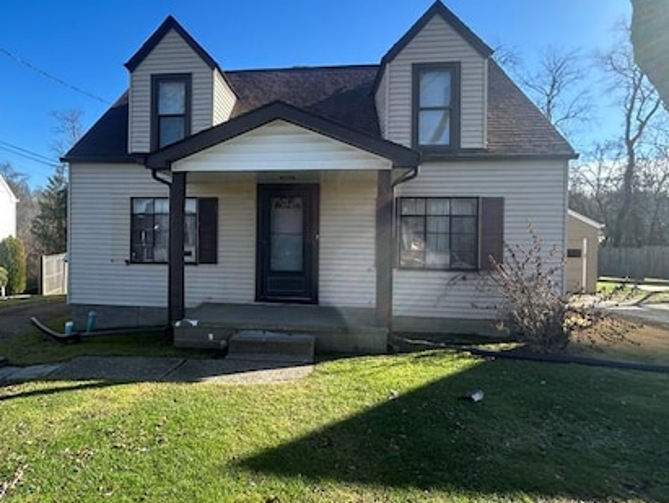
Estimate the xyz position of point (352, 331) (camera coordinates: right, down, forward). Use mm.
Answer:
(243, 1295, 7656)

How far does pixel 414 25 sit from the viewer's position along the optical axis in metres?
9.13

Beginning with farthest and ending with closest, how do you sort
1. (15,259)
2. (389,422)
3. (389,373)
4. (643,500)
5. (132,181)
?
(15,259)
(132,181)
(389,373)
(389,422)
(643,500)

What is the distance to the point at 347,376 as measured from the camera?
20.3ft

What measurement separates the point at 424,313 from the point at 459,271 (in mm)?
1086

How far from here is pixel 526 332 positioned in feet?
25.8

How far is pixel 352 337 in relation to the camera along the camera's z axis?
7.69m

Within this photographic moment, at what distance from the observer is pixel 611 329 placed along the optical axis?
943 cm

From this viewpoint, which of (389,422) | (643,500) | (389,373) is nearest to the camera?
(643,500)

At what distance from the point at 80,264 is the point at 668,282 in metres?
28.3

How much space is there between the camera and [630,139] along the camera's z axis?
2980 centimetres

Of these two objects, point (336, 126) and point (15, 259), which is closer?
point (336, 126)

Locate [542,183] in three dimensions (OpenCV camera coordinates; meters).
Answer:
(3.88, -1.34, 9.31)

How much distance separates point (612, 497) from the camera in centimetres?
368

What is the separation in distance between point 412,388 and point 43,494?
407cm

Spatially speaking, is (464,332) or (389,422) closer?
(389,422)

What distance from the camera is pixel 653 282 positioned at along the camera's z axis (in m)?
26.2

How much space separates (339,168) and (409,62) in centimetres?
334

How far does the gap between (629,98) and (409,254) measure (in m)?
26.6

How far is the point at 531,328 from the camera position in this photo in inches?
307

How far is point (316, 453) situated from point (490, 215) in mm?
6650

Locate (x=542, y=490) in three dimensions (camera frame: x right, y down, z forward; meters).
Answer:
(1.49, 1.75, 3.67)

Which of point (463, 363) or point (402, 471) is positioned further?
point (463, 363)
